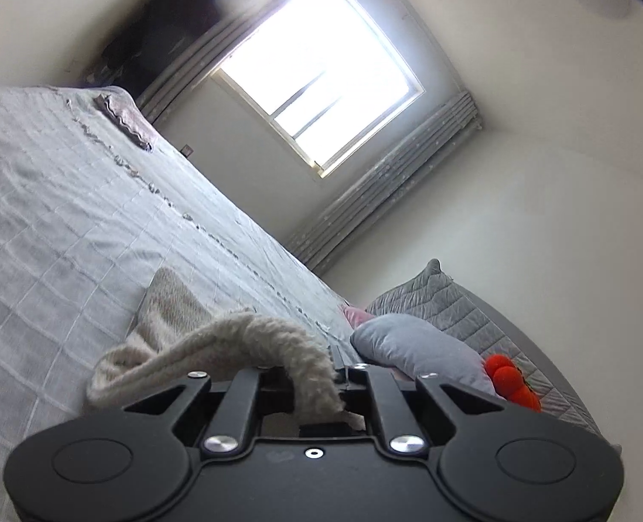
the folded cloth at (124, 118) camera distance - 91.0 cm.
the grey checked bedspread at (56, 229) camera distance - 34.3 cm.
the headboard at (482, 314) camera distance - 163.4 cm.
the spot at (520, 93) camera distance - 189.4 cm.
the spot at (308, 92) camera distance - 246.2 cm.
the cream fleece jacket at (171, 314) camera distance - 42.3 cm.
